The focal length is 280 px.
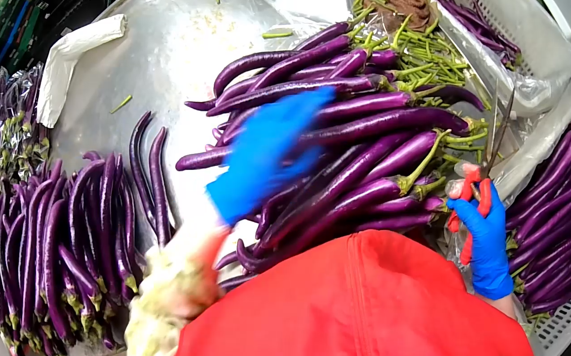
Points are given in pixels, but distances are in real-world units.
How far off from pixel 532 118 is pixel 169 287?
772mm

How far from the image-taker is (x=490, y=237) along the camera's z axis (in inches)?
9.49

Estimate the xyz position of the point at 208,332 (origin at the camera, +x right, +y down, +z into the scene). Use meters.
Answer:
(-0.084, 0.156, 0.242)

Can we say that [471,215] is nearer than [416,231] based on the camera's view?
Yes

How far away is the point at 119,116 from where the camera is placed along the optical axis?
60.6 cm

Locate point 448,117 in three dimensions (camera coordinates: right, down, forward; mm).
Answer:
(226, -93, 333)

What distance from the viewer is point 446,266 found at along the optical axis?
0.301 metres

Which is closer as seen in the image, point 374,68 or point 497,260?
point 497,260

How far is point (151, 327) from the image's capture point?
244 mm

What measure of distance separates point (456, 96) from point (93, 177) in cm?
78.7

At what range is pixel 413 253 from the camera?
304 millimetres

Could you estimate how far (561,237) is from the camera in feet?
1.150

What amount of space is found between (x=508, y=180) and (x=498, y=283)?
0.635 ft

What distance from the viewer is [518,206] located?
0.401 meters

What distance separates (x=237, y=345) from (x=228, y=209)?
0.452ft

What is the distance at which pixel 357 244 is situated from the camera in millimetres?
270

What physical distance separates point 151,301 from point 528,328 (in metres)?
0.497

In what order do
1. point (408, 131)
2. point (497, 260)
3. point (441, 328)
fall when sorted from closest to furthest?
point (441, 328) → point (497, 260) → point (408, 131)

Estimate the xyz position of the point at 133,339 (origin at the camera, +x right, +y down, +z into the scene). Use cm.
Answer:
(-18.4, 17.8, 24.3)

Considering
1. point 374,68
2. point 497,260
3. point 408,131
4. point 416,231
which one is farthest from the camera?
point 416,231

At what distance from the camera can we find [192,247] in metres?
0.285

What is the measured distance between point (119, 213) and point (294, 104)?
0.480m
